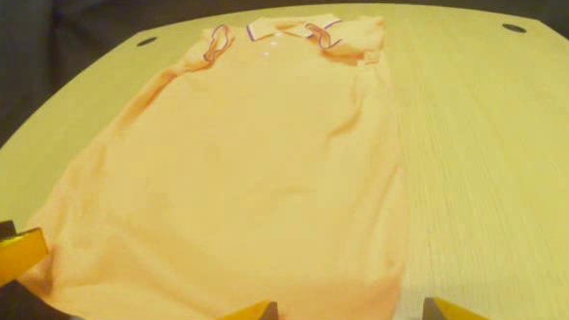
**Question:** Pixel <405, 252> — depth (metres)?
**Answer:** 0.175 metres

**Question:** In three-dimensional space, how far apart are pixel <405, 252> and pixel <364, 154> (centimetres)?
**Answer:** 10.2 centimetres

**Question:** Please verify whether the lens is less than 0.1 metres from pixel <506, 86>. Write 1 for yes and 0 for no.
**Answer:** 0

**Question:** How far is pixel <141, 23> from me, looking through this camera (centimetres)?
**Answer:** 76.0 centimetres

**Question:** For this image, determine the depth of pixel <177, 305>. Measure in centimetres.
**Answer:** 17.3 centimetres

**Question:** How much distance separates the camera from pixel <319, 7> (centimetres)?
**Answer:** 64.0 centimetres

